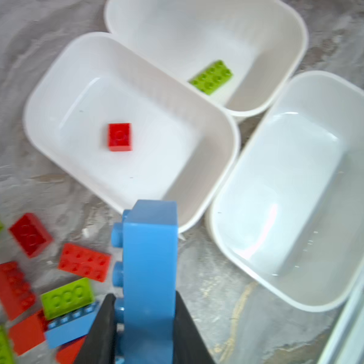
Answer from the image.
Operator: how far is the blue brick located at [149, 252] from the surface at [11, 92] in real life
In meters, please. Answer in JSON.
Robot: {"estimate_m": 0.369}
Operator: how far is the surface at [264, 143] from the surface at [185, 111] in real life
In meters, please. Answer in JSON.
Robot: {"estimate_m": 0.127}
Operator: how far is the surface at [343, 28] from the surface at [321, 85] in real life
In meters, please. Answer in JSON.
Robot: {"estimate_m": 0.173}
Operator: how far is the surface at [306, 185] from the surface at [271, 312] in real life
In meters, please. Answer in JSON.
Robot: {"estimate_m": 0.169}
